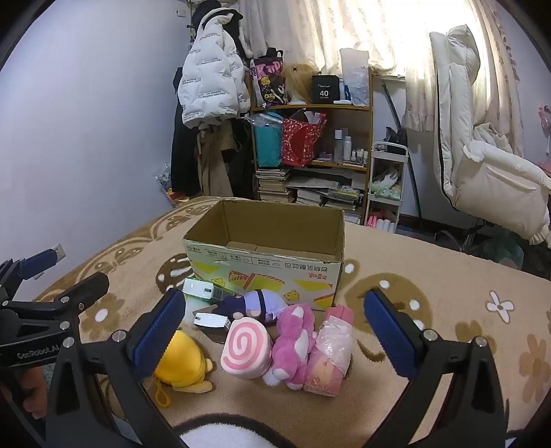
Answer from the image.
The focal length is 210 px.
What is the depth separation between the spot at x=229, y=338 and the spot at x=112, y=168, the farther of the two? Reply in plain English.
It's 29.8 inches deeper.
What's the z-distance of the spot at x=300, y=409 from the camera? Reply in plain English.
Close to 7.4 inches.
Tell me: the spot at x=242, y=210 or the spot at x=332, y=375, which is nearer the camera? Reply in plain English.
The spot at x=332, y=375, it seems.
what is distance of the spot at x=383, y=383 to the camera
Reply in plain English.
Around 7.8 inches.
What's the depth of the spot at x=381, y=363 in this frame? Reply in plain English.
Close to 8.9 inches.
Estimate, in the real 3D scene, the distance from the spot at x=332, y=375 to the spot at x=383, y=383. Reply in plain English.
~3.0 inches
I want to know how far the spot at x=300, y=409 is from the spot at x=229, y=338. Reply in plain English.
That's roughly 5.2 inches.
